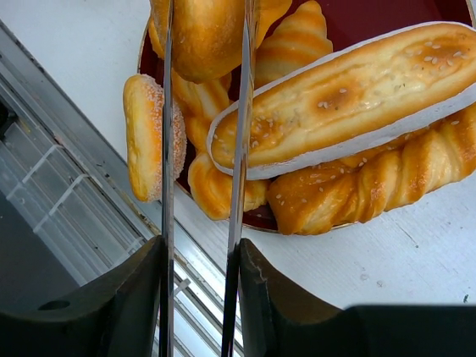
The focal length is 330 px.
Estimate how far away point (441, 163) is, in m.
0.241
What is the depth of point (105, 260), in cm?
37.6
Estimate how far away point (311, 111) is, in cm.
23.5
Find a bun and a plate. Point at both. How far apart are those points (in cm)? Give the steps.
Bun: at (368, 93), depth ≈ 22.3 cm
Plate: at (355, 21), depth ≈ 31.1 cm
Gap across the image ≈ 10.3 cm
Depth gap = 31.1 - 22.3 = 8.8 cm
Total distance = sqrt(gap across the image^2 + depth gap^2) = sqrt(10.3^2 + 8.8^2) = 13.5 cm
